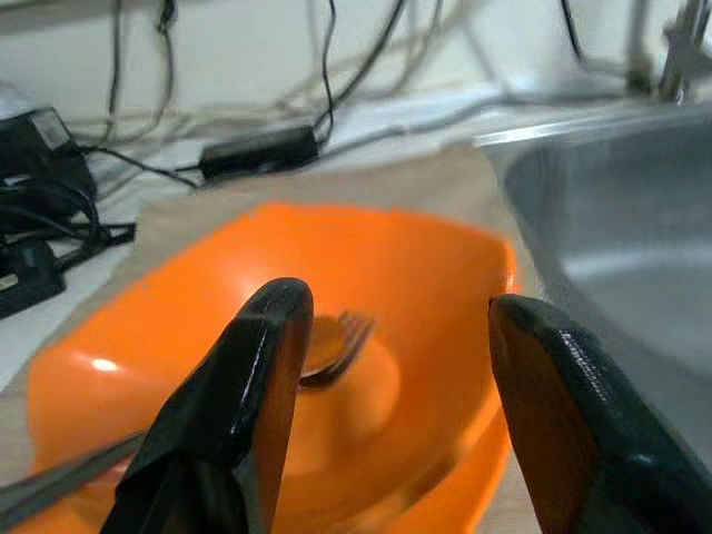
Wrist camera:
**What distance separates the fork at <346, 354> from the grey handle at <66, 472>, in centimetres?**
about 12.7 centimetres

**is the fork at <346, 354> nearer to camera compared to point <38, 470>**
no

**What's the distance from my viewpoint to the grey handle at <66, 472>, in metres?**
about 0.142 metres

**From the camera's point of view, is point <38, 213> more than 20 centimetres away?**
yes

